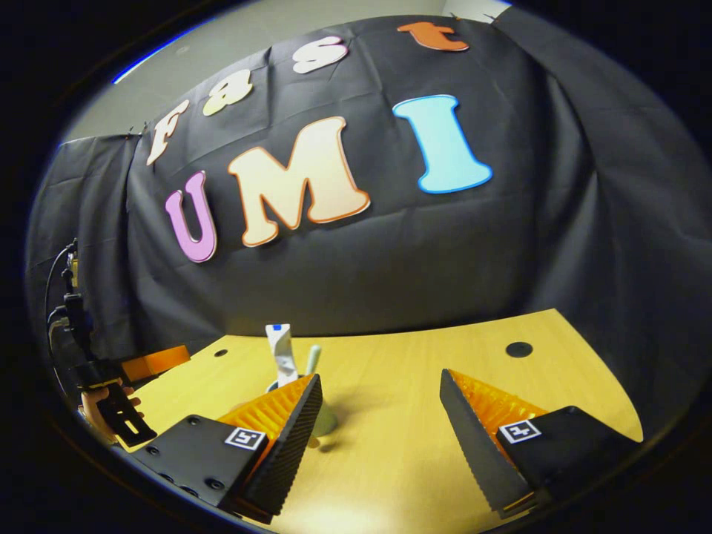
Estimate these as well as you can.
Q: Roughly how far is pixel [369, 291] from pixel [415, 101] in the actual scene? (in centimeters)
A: Going straight from pixel [369, 291] to pixel [415, 101] covers 57 cm.
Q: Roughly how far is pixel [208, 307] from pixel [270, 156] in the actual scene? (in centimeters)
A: Going straight from pixel [208, 307] to pixel [270, 156] covers 63 cm.
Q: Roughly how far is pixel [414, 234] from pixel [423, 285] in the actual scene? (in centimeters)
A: Going straight from pixel [414, 234] to pixel [423, 285] covers 14 cm.
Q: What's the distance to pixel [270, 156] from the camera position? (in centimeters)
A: Relative to the camera, pixel [270, 156] sits at a depth of 57 cm.
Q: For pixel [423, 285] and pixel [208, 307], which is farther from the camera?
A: Of the pair pixel [423, 285] and pixel [208, 307], the one farther out is pixel [208, 307].
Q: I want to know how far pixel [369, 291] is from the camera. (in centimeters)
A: Pixel [369, 291] appears at a camera distance of 59 cm.
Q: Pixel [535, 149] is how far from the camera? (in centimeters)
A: The distance between the camera and pixel [535, 149] comes out to 39 cm.
